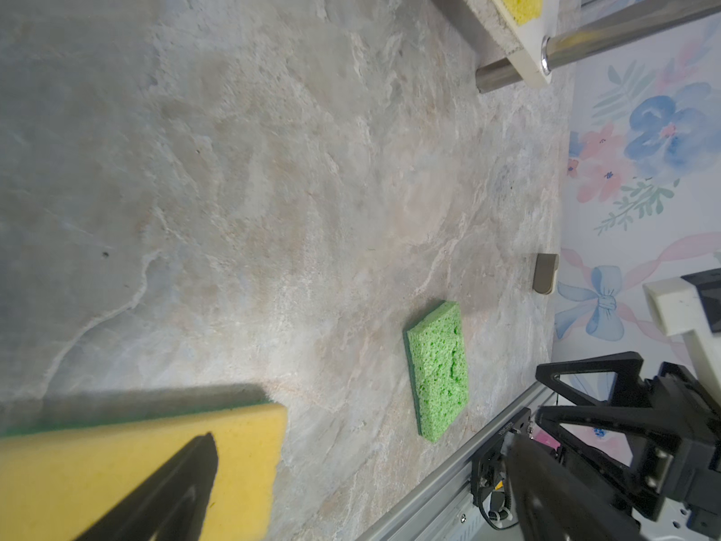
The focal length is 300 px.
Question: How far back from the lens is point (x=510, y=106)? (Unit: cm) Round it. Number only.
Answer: 40

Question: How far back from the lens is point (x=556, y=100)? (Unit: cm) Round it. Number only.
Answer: 52

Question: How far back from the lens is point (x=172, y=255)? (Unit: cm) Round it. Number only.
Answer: 15

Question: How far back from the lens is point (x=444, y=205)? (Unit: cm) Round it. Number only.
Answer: 31

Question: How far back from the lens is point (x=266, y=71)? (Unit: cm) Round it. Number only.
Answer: 18

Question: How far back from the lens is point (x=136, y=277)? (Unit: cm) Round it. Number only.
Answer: 14

